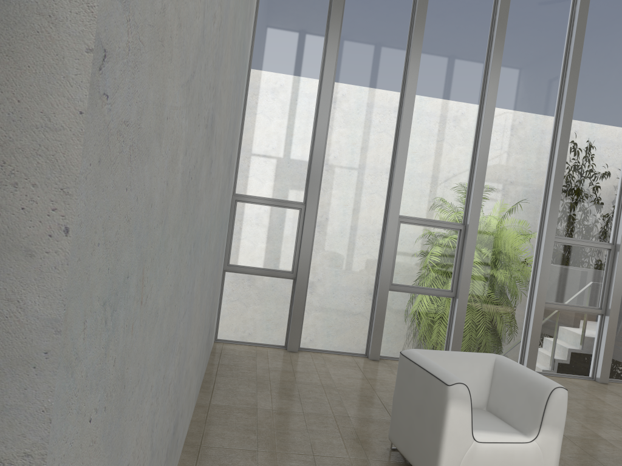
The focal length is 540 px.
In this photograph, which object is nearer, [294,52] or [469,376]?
[469,376]

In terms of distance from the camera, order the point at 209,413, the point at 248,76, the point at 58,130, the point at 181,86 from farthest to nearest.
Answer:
the point at 248,76 > the point at 209,413 > the point at 181,86 > the point at 58,130

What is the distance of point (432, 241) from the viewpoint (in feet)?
19.9

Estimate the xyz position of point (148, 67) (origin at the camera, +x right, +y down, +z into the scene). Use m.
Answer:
(-0.33, -0.34, 1.10)

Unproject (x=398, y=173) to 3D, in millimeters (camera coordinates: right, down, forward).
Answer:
(952, -647, 5881)

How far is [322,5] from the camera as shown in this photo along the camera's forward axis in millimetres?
5814

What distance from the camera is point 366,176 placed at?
5.96 meters

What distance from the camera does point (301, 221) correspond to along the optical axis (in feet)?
19.3

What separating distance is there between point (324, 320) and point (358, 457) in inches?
101

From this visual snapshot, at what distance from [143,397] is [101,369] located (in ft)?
1.89

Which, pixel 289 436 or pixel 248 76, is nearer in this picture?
pixel 289 436

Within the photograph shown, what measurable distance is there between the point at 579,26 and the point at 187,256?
18.6 ft

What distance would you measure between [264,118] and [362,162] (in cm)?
118

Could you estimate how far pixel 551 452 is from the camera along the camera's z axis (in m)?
3.18

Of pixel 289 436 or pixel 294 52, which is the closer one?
pixel 289 436

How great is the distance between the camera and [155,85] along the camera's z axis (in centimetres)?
119

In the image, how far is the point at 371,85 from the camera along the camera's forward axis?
5.92m

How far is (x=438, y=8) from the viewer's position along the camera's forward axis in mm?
5947

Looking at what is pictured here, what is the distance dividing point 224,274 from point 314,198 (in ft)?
4.22

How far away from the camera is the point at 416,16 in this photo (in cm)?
581

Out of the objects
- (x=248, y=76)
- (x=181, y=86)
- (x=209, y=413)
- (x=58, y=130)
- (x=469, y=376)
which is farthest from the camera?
(x=248, y=76)

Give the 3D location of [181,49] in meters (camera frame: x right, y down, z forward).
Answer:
(-0.35, -0.50, 1.47)

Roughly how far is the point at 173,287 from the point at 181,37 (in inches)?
34.5
